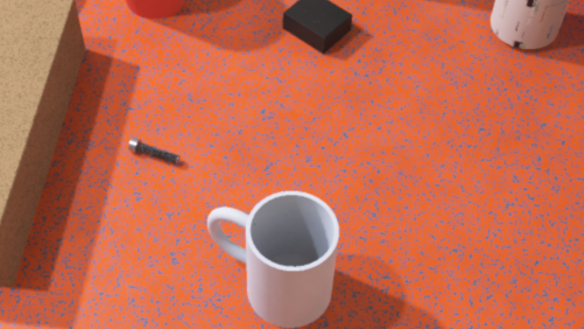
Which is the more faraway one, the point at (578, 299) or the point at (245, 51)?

The farther one is the point at (245, 51).

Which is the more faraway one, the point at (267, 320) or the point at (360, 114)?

The farther one is the point at (360, 114).

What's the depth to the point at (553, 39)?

Looks like 34.6 in.

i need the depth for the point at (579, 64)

Somewhere near 34.4 in.

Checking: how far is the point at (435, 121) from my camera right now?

About 32.7 in from the camera.

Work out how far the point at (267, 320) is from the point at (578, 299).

9.4 in or so.

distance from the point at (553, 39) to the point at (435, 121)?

approx 5.8 in

